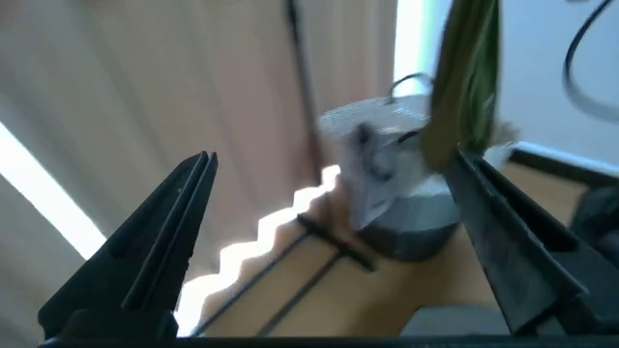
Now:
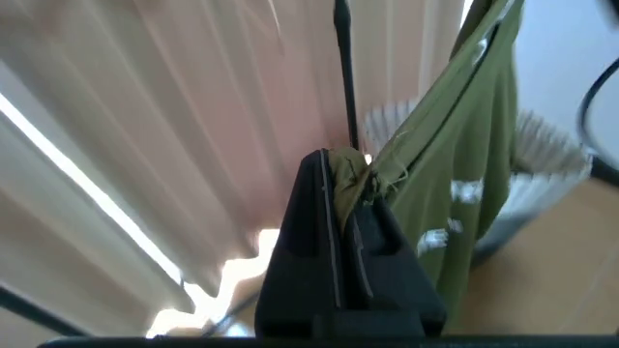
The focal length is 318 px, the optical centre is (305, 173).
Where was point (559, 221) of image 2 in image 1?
hidden
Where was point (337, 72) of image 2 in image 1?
[291, 77]
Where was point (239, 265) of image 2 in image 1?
[207, 280]
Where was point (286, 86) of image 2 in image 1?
[244, 89]
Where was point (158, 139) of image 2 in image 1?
[116, 139]
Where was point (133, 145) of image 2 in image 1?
[90, 145]
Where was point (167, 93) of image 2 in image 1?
[125, 91]
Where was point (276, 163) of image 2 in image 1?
[239, 168]
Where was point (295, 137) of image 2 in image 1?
[256, 141]
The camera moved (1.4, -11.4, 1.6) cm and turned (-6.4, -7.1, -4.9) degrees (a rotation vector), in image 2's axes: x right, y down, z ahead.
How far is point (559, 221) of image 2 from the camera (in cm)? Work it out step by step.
Match in image 1: hidden, so can't triangulate
Depth by eye ≈ 108.6 cm
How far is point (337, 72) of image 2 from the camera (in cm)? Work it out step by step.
Match in image 1: (291, 77)
Lens distortion: small
Corrected for the turn = (291, 77) rotated by (6.4, 7.1, 4.9) degrees = (341, 37)
Disparity in y = 37 - 72 = -35 px
Pixels from centre = 37 - 173 = -136 px
Depth = (focal length * move down - pixels from centre * move ahead) / disparity = (318 * (-11.4) - (-136) * 1.6) / (-35) = (-3625.2 - (-217.6)) / (-35) = -3407.6 / (-35) = 97.4 cm
